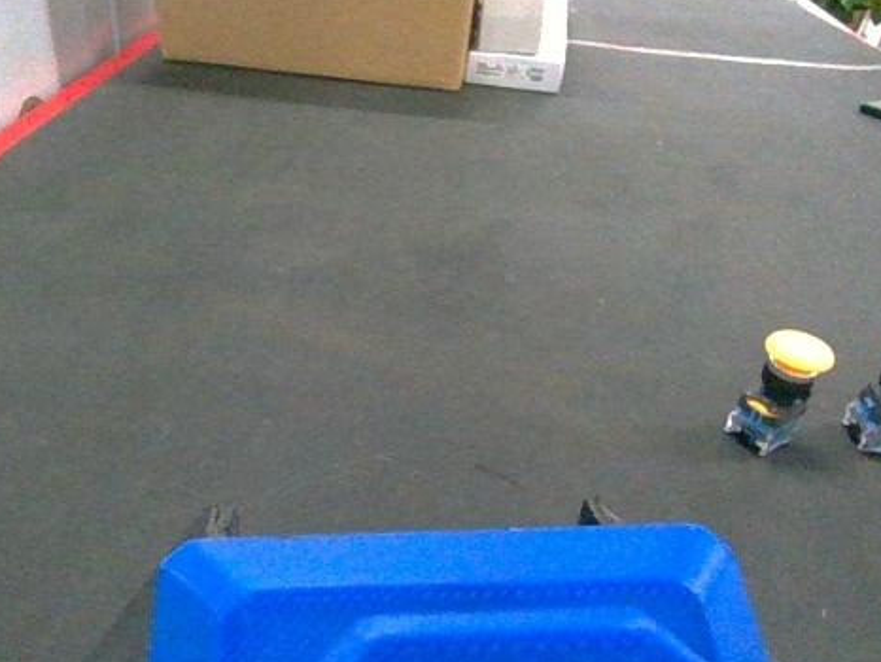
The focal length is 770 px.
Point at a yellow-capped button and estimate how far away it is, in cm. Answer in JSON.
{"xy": [800, 352], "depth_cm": 47.6}
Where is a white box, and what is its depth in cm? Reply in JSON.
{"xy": [498, 69], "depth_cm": 113.4}
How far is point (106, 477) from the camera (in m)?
0.48
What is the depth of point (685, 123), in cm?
106.6
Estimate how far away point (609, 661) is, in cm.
5.9
